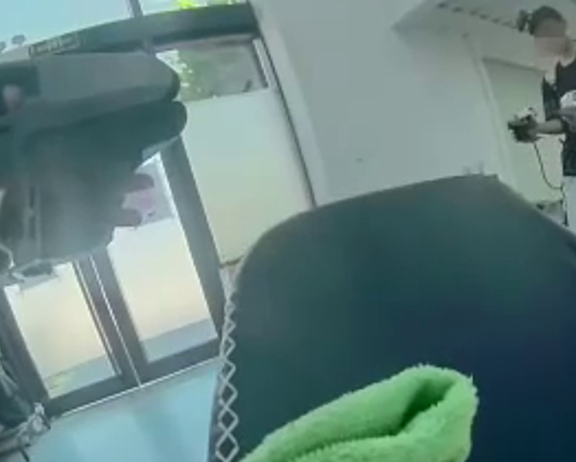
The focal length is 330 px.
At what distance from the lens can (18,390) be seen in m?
1.60

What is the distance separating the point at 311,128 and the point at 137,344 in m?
2.02

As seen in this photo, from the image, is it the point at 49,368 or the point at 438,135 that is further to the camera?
the point at 438,135

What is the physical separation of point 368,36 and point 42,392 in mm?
3815

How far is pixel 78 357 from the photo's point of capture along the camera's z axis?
1.97 m

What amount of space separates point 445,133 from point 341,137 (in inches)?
44.66

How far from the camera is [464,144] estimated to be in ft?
10.33

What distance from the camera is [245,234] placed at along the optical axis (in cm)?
253.2

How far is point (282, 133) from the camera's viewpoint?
2.74m

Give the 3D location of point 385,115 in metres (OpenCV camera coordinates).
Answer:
(0.792, -0.953, 2.773)

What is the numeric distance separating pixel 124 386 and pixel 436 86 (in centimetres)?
370.9

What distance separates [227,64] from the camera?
105.85 inches

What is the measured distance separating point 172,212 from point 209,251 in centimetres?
39.7

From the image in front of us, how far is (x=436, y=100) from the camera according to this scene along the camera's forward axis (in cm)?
304.2

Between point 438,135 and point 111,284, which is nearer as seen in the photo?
point 111,284

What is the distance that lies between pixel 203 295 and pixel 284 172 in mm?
1156

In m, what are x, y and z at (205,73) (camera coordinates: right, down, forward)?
(-0.612, -1.269, 2.610)

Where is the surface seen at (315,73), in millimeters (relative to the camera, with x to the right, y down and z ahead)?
(220, -1191, 2559)

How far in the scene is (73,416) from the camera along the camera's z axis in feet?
5.76

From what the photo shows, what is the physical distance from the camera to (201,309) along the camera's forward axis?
2377 millimetres

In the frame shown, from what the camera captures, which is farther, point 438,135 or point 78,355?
point 438,135
